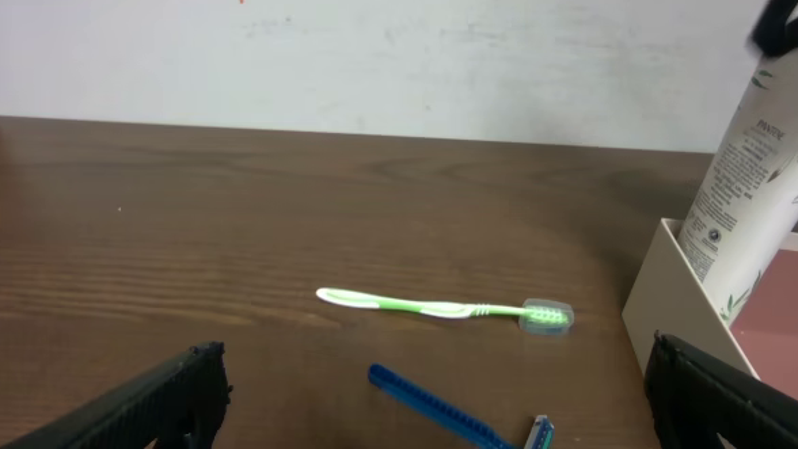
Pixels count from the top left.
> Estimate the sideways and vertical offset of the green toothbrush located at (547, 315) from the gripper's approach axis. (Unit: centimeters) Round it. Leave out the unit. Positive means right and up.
9, -14
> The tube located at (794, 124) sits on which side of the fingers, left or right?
right
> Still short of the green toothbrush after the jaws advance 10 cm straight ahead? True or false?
true
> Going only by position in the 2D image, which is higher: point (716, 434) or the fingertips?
the fingertips
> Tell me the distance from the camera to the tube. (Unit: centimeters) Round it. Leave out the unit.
21
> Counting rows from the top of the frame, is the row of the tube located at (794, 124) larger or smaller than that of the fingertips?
smaller
